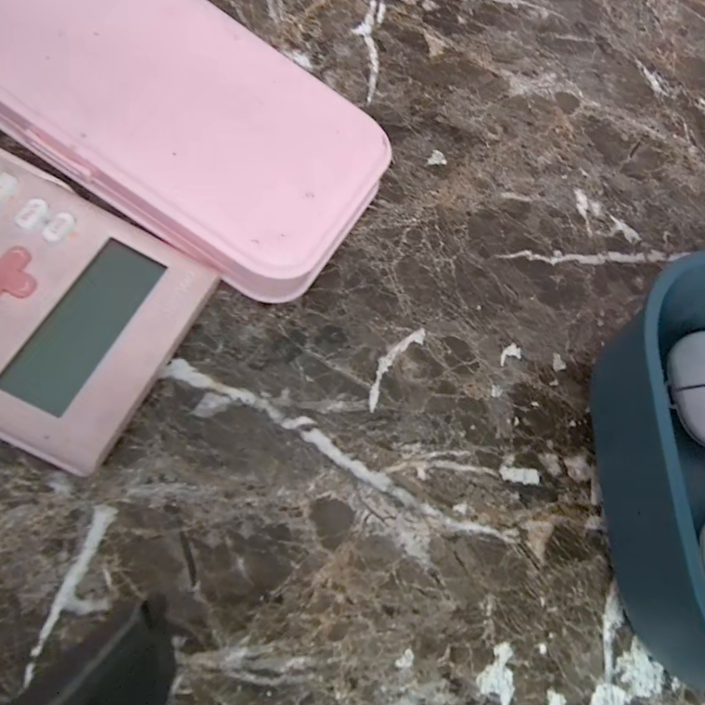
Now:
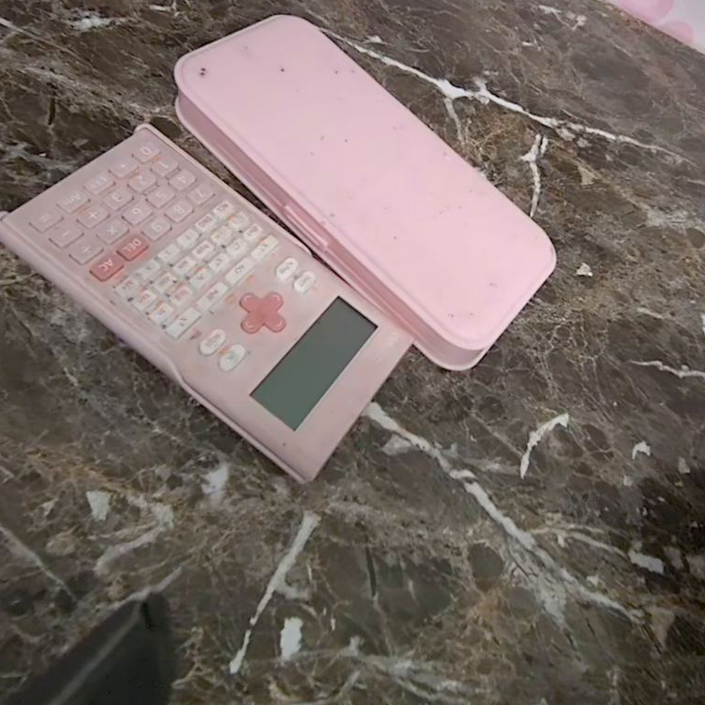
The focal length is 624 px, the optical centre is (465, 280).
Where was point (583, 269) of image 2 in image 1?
[436, 157]
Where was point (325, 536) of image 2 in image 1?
[125, 531]
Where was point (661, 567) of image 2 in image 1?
[537, 477]
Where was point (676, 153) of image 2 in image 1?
[541, 6]
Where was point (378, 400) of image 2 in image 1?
[182, 355]
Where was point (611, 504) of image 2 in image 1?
[478, 420]
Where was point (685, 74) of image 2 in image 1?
out of view
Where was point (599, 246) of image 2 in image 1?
[454, 127]
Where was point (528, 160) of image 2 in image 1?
[361, 34]
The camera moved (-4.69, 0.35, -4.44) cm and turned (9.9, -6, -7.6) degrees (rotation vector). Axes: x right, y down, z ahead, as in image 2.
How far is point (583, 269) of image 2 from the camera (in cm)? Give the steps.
Same point in image 1: (436, 157)
Lens distortion: small, but non-square pixels can throw off triangulation
Estimated depth ≈ 36.9 cm
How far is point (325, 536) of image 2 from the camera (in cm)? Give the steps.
Same point in image 1: (125, 531)
Lens distortion: small, but non-square pixels can throw off triangulation
Estimated depth ≈ 24.6 cm
